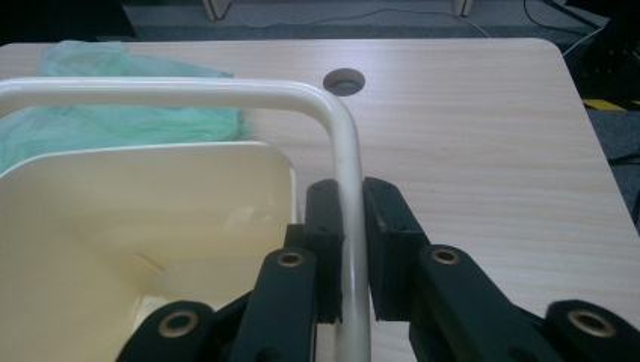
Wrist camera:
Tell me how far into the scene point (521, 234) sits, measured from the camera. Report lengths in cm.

26.9cm

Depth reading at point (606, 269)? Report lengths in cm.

24.7cm

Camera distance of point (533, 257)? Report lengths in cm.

25.8cm

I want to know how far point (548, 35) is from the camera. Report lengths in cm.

135.7cm

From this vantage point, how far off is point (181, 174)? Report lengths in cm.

18.4cm

